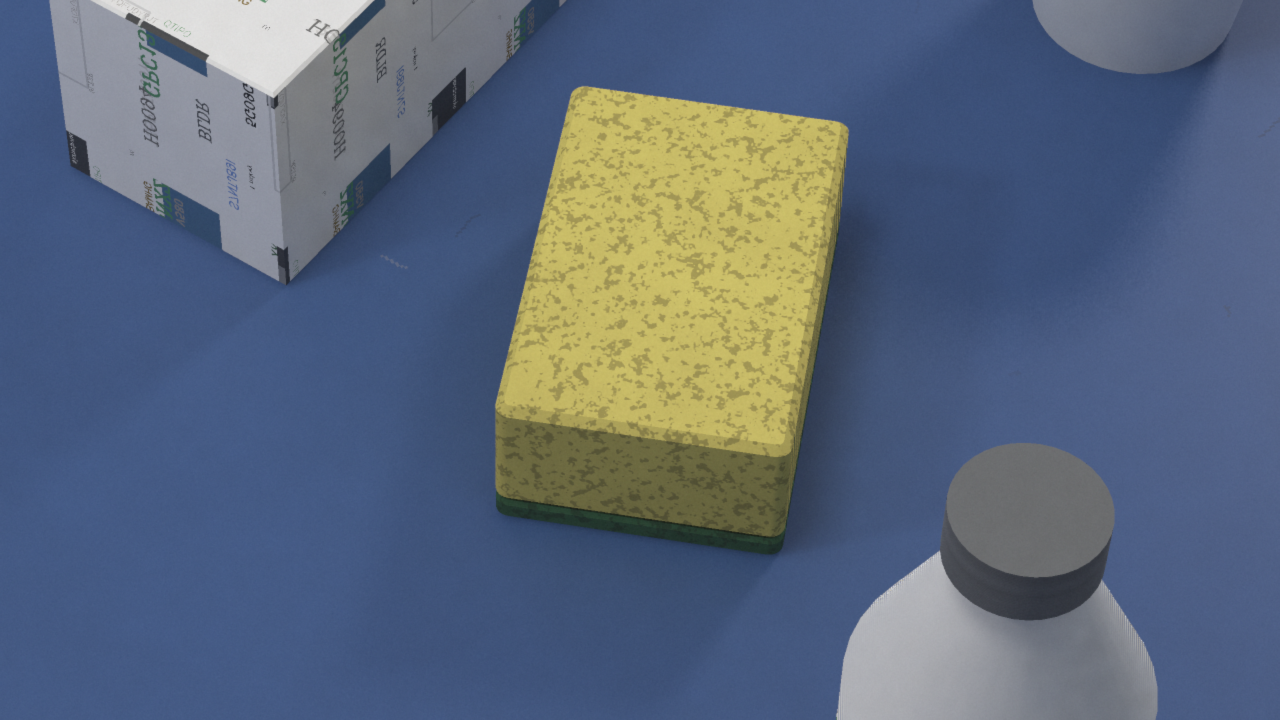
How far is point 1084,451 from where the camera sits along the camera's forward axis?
3.039 feet

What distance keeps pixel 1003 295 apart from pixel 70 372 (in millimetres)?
229

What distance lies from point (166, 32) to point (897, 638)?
0.933ft

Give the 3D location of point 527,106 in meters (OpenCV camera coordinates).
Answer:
(-0.029, -0.065, 0.993)

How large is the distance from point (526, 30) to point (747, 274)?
0.13 meters

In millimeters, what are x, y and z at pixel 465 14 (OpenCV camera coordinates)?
(-44, -86, 968)

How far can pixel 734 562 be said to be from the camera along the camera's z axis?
2.961 feet

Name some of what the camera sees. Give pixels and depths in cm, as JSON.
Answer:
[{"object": "sponge", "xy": [671, 321], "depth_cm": 89.6}]

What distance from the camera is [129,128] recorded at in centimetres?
94.6

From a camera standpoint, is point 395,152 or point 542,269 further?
point 395,152

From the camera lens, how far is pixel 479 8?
973mm

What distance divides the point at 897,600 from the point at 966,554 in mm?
40

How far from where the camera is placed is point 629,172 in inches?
36.43

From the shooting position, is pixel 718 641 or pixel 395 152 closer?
pixel 718 641

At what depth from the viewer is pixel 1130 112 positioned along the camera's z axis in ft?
3.27

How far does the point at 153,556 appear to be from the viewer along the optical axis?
899mm

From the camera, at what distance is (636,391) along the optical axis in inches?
34.76
